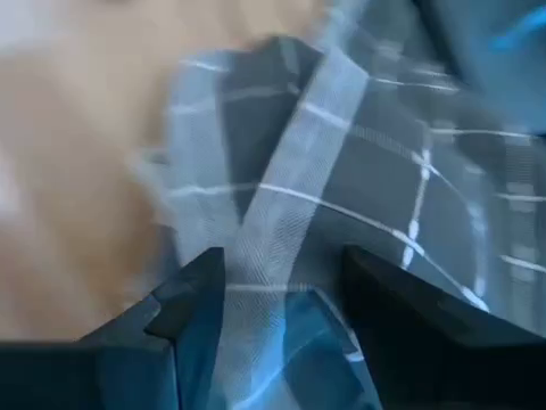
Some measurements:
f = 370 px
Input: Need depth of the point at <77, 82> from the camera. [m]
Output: About 0.145 m from the camera.
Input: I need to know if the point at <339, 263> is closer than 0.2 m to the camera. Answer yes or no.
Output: Yes
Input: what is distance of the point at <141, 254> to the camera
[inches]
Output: Around 6.0 in.
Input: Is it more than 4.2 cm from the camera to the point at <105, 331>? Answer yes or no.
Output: Yes
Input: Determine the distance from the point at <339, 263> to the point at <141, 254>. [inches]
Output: About 3.5 in.
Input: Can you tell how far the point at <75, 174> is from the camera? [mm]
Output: Maybe 141 mm.
